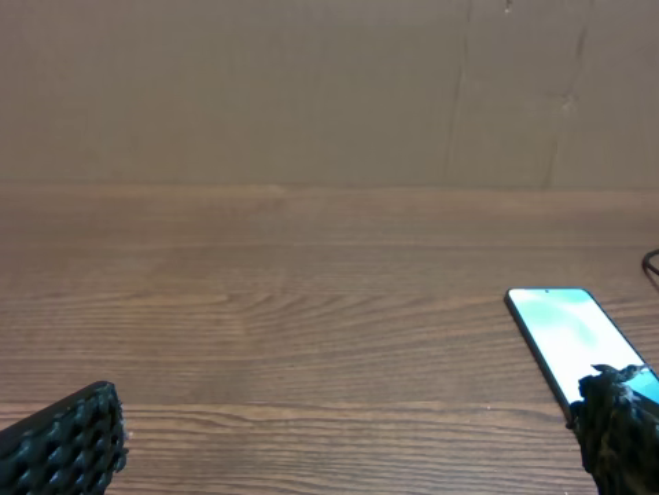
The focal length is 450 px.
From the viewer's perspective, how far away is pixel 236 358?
0.336 meters

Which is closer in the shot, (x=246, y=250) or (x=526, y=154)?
(x=246, y=250)

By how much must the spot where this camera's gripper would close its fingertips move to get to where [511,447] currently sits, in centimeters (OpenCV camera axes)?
(11.1, 8.9, 17.6)

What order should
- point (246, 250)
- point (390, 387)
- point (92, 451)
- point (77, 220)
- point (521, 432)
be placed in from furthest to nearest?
point (77, 220) → point (246, 250) → point (390, 387) → point (521, 432) → point (92, 451)

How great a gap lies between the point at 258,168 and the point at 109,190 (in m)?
0.200

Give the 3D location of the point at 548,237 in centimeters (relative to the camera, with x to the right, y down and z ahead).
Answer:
(24.7, -1.2, 49.7)

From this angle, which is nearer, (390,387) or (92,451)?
(92,451)

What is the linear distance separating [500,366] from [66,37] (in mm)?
590

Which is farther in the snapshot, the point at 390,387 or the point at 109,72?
the point at 109,72

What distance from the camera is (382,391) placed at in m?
0.309

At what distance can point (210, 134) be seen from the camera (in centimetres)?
58.8

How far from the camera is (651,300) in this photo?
1.305 feet

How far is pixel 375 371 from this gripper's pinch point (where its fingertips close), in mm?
238

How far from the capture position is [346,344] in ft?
1.148

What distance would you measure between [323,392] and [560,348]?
18.3 cm

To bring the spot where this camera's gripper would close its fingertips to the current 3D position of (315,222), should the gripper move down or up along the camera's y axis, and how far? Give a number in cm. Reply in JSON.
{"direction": "up", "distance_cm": 6.4}

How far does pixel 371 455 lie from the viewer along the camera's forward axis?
0.266m

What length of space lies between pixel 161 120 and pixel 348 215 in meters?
0.273

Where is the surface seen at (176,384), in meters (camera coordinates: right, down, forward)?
(-0.107, 0.096, 0.314)

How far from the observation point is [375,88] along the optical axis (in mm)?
559

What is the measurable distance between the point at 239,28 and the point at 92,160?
268 millimetres

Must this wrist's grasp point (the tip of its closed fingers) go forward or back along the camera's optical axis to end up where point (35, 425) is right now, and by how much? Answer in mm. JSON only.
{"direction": "back", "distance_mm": 23}

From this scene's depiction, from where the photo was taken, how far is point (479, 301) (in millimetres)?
395

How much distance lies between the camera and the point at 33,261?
449mm

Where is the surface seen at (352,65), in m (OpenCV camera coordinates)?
(0.028, -0.223, 0.545)

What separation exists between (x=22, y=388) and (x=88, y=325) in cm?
6.8

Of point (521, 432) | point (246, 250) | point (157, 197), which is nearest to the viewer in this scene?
point (521, 432)
